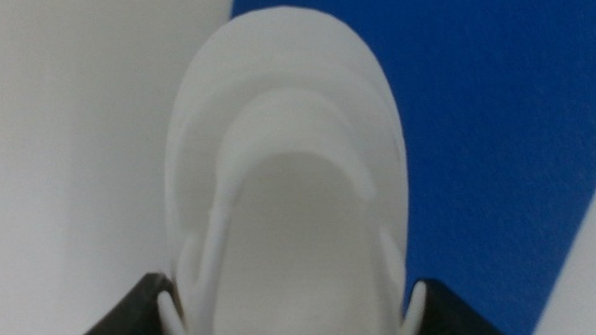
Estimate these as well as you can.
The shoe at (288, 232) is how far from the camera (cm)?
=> Approximately 12.7cm.
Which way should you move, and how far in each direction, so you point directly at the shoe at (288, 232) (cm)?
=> Right 0.0cm; up 1.4cm.
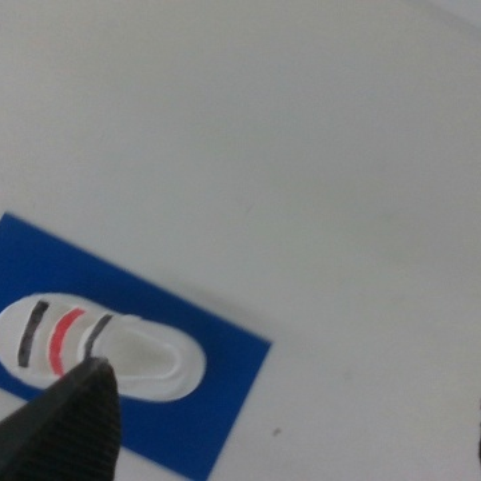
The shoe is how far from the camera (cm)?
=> Approximately 37.3cm.
